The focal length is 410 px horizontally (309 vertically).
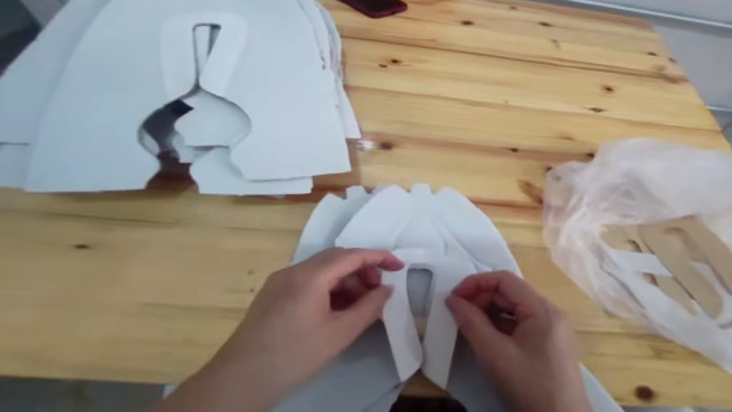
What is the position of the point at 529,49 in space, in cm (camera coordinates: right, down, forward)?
(25.2, -31.8, 55.8)

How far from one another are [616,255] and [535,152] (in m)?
0.164

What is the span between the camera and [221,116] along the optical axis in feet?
1.112

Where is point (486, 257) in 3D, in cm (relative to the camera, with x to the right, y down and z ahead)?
(10.6, 5.8, 37.1)

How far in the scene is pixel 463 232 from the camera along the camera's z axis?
379mm

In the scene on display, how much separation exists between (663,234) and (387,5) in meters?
0.591

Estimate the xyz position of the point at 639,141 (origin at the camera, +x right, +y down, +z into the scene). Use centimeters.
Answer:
(27.8, -8.1, 37.3)

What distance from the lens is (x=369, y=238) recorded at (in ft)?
1.246

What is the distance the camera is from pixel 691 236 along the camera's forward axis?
0.385 meters

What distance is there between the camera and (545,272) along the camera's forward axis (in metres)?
0.384

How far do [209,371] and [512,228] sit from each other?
267mm

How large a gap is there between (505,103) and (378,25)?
26.7 cm

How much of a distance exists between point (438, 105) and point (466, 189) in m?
0.157

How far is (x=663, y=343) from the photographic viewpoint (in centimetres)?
34.6

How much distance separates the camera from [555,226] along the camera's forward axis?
397mm

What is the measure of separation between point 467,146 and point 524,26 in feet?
1.207

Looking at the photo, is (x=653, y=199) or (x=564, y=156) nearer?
(x=653, y=199)

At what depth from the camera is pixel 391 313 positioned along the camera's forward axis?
33.7 cm

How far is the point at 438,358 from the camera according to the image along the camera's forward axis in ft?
1.056
